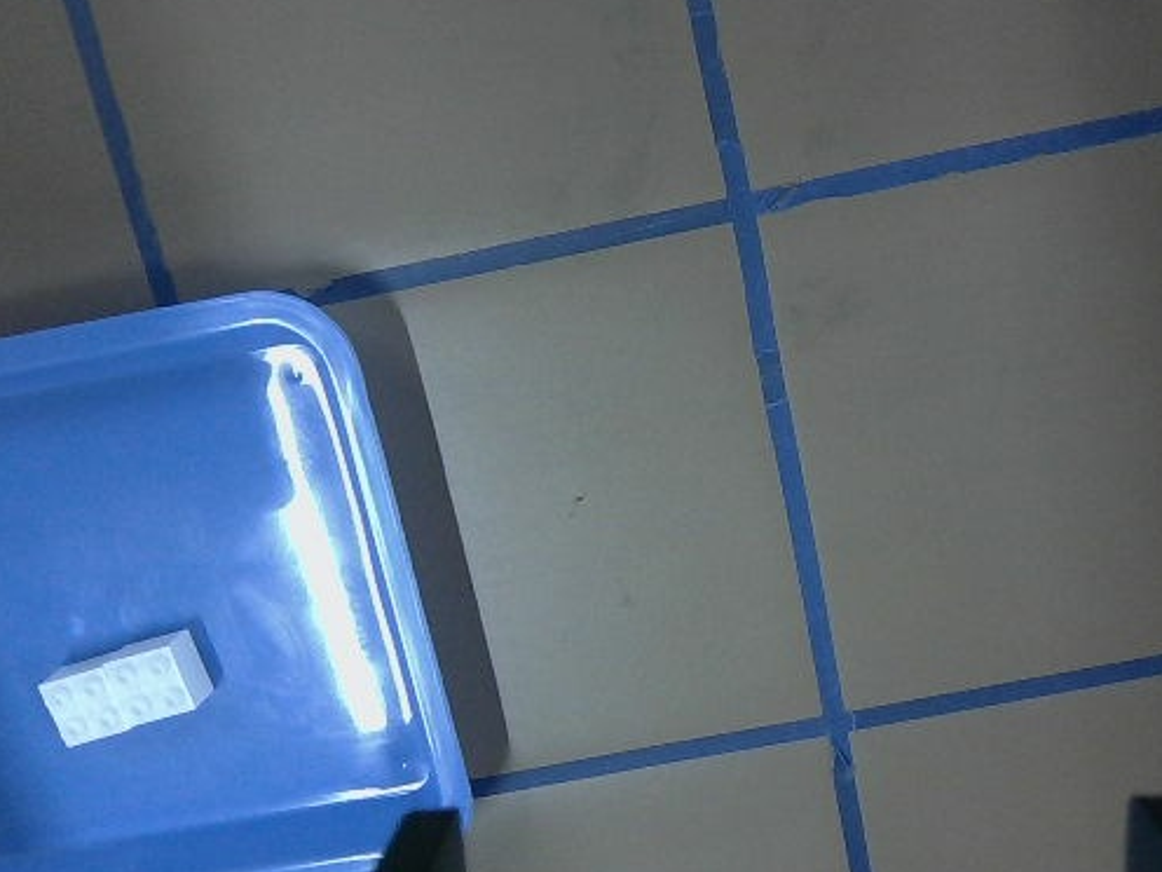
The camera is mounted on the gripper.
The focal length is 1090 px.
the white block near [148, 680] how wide ~0.034 m
